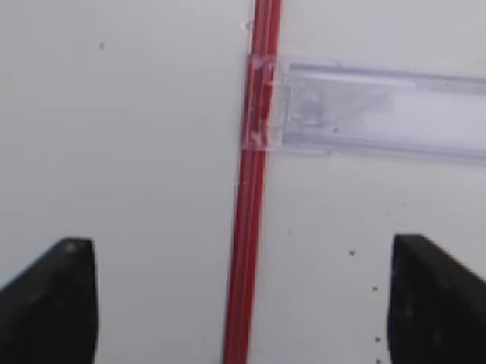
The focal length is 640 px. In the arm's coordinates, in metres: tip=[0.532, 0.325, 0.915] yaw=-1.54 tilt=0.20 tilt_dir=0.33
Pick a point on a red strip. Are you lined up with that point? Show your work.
Red strip: pixel (257, 166)
Spot straight below the gripper: (259, 139)
Error right in the image ≈ 0.000 m
Error up in the image ≈ -0.012 m
Image right, in the arm's axes = (cos(yaw), sin(yaw)) = (cos(-1.54), sin(-1.54)) = (0.031, -1.000)
Image up, in the arm's axes = (-sin(yaw), cos(yaw)) = (1.000, 0.031)
Move = error right · image right + error up · image up = 0.000 · (0.031, -1.000) + (-0.012) · (1.000, 0.031) = (-0.012, 0.000) m
Target = tip + move = (0.532, 0.325) + (-0.012, 0.000) = (0.520, 0.325) m
Length of the move = √((-0.012)² + 0.000²) = 0.012 m
Lined up (within 0.02 m)? 0.012 < 0.02, so yes
